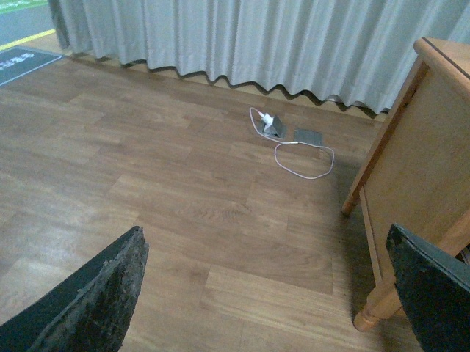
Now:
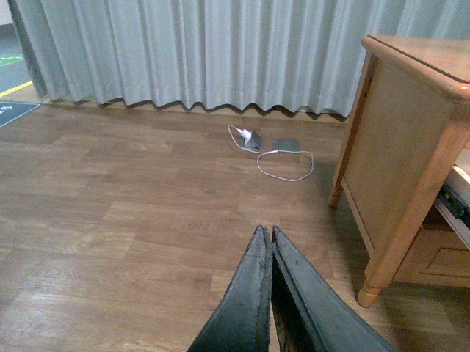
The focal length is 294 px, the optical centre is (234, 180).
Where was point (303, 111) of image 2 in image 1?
[332, 100]
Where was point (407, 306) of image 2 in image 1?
[404, 336]
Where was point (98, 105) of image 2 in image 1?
[120, 65]
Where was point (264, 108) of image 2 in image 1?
[291, 92]
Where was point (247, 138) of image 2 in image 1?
[267, 124]
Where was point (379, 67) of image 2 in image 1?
[428, 78]
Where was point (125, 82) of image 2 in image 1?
[149, 44]
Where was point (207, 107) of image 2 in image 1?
[231, 82]
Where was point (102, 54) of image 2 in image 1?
[129, 11]
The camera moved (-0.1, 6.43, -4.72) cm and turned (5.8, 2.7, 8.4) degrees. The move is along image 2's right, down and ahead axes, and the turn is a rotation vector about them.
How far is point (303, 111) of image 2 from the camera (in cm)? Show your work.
Same point in image 1: (332, 100)
Lens distortion: small
With the camera's turn undone = (332, 100) rotated by (-5.8, -2.7, -8.4) degrees = (305, 120)
Disparity in y = 120 - 111 = 9 px, too small to triangulate
Estimated depth ≈ 179.6 cm
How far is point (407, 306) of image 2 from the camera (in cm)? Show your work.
Same point in image 1: (404, 336)
Lens distortion: small
With the camera's turn undone = (404, 336) rotated by (-5.8, -2.7, -8.4) degrees = (418, 344)
Disparity in y = 344 - 306 = 38 px
Pixels from centre = 344 - 180 = 164 px
Depth = (focal length * move down - pixels from centre * move ahead) / disparity = (294 * 6.43 - 164 * (-4.72)) / 38 = (1890.42 - (-774.08)) / 38 = 2664.5 / 38 = 70.1 cm
